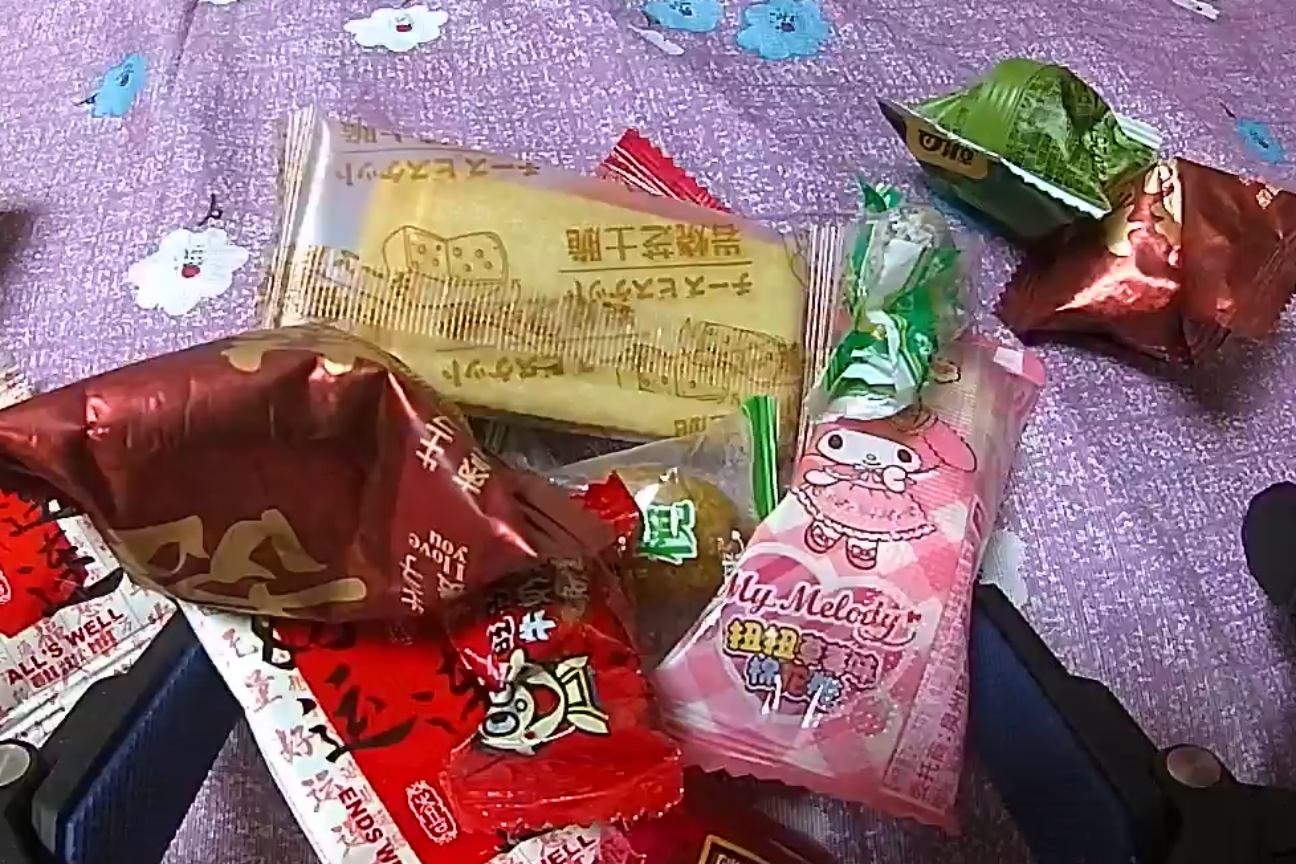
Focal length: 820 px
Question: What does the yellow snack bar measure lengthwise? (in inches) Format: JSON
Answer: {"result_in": 3.2}

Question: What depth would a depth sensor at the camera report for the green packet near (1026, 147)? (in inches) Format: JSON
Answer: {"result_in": 5.4}

